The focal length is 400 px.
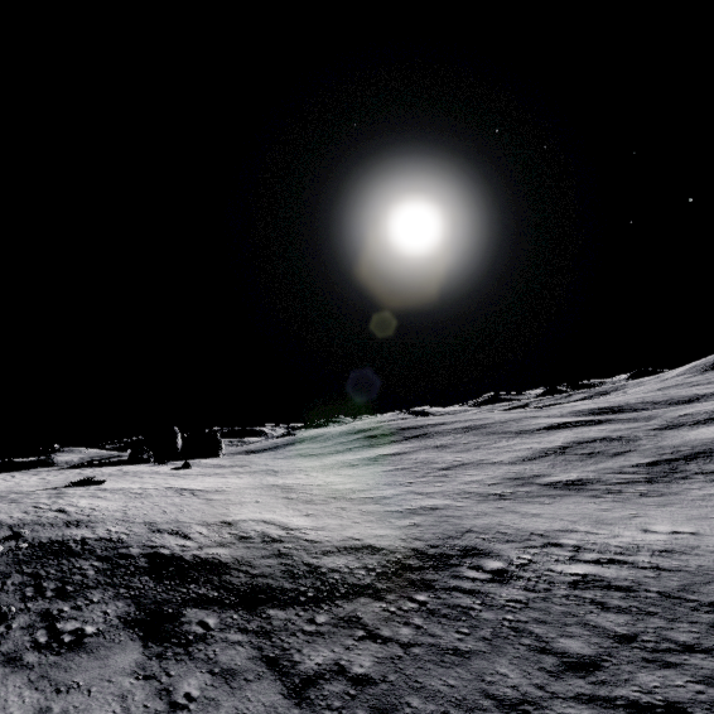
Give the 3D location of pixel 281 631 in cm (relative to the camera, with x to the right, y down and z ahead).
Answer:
(-281, 1050, 1563)

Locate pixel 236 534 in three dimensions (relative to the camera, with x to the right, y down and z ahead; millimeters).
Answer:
(-7563, 11346, 26121)

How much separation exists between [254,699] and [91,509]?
24.0m

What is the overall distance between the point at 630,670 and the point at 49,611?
21.4 metres

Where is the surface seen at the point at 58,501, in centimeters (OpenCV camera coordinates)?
(-2286, 1124, 3230)

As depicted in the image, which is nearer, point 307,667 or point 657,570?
point 307,667

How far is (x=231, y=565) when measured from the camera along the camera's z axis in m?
21.6

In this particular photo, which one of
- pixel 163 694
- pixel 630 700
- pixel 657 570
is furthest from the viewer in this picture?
pixel 657 570

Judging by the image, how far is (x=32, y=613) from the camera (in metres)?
17.3

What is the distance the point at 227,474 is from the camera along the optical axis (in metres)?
58.9

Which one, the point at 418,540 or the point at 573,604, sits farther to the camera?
the point at 418,540

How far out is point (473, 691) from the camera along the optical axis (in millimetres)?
11289

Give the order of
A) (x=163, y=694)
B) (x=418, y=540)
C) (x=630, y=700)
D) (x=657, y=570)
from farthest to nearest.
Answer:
(x=418, y=540) → (x=657, y=570) → (x=163, y=694) → (x=630, y=700)

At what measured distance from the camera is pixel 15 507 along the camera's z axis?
1175 inches

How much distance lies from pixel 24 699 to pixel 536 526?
22601 millimetres

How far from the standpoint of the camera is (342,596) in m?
17.7

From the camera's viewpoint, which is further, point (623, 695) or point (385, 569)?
point (385, 569)

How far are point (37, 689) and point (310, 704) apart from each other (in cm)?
886

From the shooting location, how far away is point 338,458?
241 feet

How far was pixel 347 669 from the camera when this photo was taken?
13.0 meters

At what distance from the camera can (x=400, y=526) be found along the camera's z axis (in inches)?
1015

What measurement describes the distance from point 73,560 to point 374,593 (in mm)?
16137

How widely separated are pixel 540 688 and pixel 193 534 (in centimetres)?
2153
